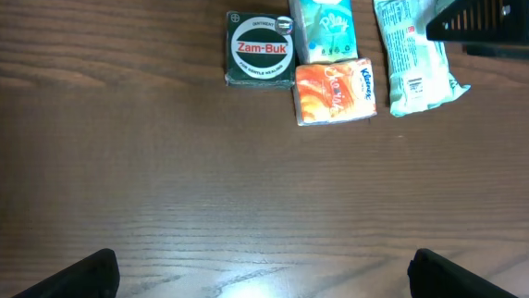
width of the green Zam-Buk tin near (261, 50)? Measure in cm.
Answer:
6.0
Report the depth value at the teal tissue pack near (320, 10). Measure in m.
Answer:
0.268
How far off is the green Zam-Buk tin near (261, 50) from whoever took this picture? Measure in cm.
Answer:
26.9
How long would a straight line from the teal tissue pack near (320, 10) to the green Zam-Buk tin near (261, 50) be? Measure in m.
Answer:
0.064
